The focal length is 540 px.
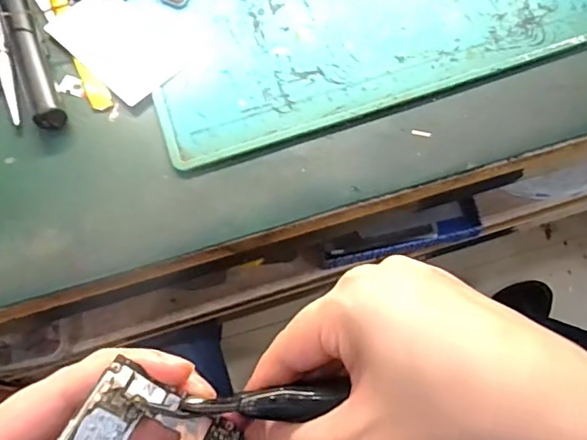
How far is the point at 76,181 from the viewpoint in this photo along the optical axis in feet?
0.985

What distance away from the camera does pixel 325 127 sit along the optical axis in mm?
302

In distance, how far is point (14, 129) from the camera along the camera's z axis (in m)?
0.311

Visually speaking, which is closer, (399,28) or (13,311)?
(13,311)

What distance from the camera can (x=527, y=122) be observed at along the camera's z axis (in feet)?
0.978

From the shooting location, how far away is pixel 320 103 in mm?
306

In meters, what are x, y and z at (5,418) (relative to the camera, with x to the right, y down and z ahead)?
(-0.102, 0.070, 0.207)

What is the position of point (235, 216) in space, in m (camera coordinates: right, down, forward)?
(-0.029, -0.002, 0.286)

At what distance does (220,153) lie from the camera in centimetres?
29.9

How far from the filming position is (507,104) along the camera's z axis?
30.4 centimetres

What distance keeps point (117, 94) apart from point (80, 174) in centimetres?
5.1

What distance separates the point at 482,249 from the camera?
1.042 metres

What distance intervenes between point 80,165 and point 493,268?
913mm

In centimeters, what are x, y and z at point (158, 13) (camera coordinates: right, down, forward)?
(-8.3, -12.8, 33.3)

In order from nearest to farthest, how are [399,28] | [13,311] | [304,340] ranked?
[304,340] → [13,311] → [399,28]

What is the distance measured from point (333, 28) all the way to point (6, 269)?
0.223 m

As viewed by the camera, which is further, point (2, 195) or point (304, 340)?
point (2, 195)

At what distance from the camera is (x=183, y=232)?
0.934 ft

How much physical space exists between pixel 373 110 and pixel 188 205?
116mm

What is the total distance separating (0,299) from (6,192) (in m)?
0.058

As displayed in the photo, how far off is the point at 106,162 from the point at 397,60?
0.579 ft

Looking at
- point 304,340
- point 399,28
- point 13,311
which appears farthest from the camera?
point 399,28

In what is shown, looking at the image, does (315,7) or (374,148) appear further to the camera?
(315,7)
